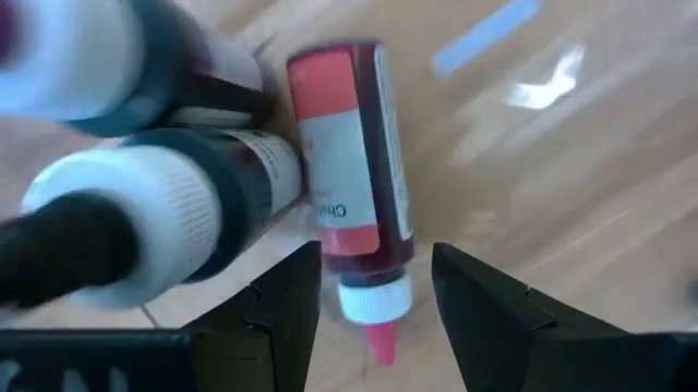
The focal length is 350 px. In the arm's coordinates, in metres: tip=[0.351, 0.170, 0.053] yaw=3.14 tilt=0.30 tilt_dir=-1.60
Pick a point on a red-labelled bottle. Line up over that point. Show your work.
Red-labelled bottle: pixel (354, 173)
Going straight down, the gripper lands at: (383, 257)
Gap right in the image ≈ -0.009 m
Gap up in the image ≈ 0.027 m
Image right, in the arm's axes = (cos(yaw), sin(yaw)) = (cos(3.14), sin(3.14)) = (-1.000, 0.002)
Image up, in the arm's axes = (-sin(yaw), cos(yaw)) = (-0.002, -1.000)
Move = gap right × image right + gap up × image up = -0.009 × (-1.000, 0.002) + 0.027 × (-0.002, -1.000) = (0.009, -0.027) m
Goal = tip + move = (0.351, 0.170) + (0.009, -0.027) = (0.360, 0.143) m
Length of the move = √(0.009² + (-0.027)²) = 0.028 m
Lined up before the move (within 0.02 m)? 0.028 ≥ 0.02, so no
